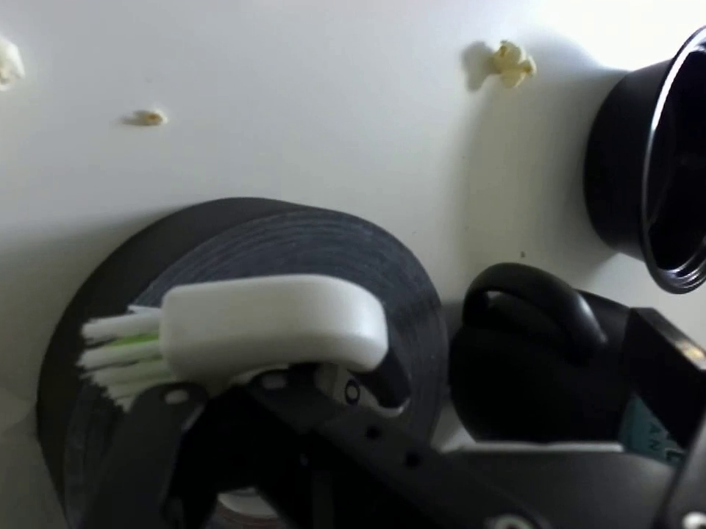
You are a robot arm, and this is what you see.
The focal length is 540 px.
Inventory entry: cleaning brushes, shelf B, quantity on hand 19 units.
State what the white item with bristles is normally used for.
It is normally used for scrubbing or cleaning things.

How far back from the lens is the brush at [275, 324]? (Unit: cm) A rough figure will do.
Relative to the camera, the brush at [275, 324] sits at a depth of 12 cm.

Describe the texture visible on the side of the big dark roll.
Fine concentric ring lines

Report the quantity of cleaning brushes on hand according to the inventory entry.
The inventory entry lists 19 units on hand.

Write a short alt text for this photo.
A robot gripper holds a white brush over a dark roll of tape, with black containers and bits of popcorn on a white surface.

